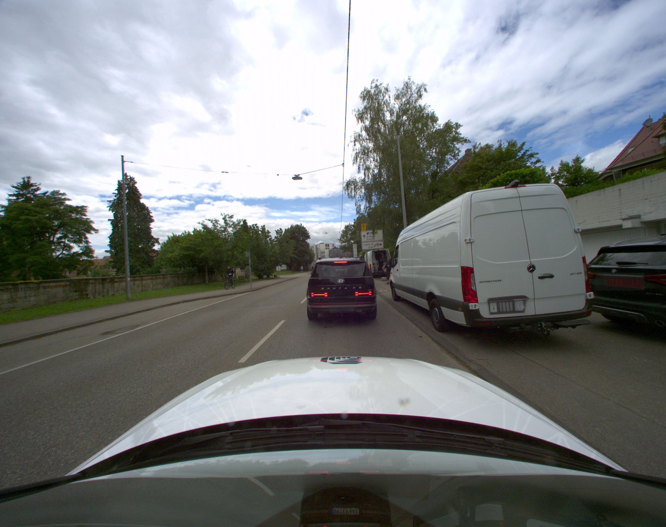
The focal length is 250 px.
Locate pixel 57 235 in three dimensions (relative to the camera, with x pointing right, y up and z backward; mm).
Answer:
(-45858, 4323, -40822)

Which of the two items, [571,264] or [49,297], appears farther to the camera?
[49,297]

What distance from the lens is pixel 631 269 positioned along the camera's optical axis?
13.0 ft

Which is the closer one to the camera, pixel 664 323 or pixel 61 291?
pixel 664 323

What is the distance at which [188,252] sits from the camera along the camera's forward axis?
77.1 feet

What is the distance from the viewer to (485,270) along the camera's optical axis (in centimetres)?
394

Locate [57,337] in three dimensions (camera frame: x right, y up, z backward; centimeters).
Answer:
(-789, -210, -701)

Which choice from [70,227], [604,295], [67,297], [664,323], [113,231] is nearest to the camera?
[664,323]

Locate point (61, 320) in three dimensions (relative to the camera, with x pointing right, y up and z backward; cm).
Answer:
(-1016, -212, -918)

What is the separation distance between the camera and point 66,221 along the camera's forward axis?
120 feet

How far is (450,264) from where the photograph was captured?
444 cm

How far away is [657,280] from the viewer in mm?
3716

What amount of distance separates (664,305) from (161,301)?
1746 centimetres

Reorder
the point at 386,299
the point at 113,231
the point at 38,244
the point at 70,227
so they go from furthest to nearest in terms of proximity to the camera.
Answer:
the point at 113,231 > the point at 70,227 > the point at 38,244 > the point at 386,299

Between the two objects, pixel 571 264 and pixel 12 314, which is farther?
pixel 12 314

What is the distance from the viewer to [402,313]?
7449mm

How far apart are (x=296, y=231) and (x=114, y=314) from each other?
164ft

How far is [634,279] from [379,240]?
1919 cm

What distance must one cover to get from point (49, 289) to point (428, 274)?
18.8 m

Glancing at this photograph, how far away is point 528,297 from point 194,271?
3000 centimetres

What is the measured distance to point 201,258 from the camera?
25161 millimetres

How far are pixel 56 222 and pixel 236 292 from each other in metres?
38.8

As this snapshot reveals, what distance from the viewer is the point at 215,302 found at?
1298 cm
